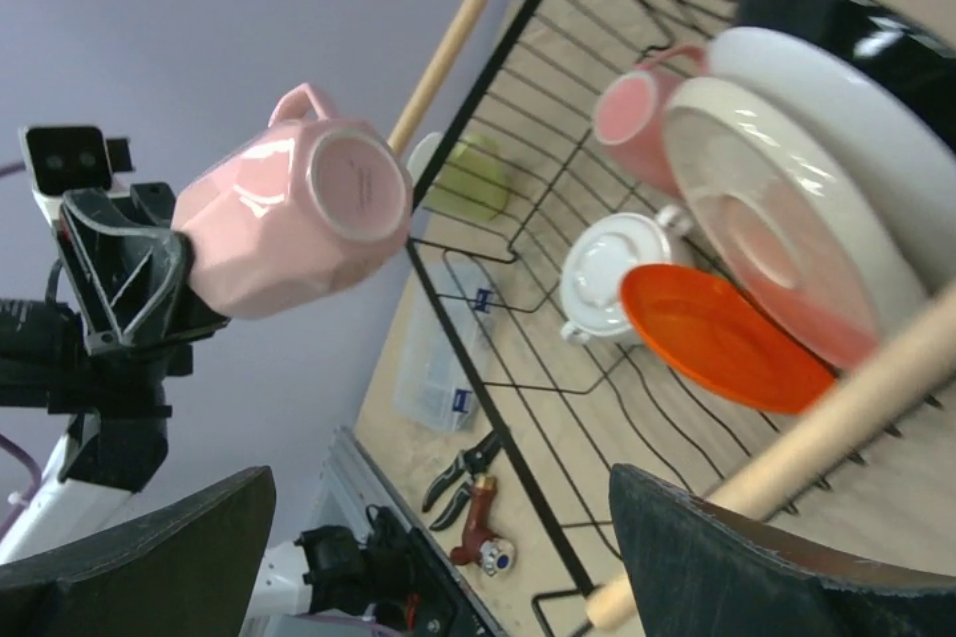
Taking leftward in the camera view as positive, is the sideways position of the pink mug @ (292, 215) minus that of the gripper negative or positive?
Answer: positive
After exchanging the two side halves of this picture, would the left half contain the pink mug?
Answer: no
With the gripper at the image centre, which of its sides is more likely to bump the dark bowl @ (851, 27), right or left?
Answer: right
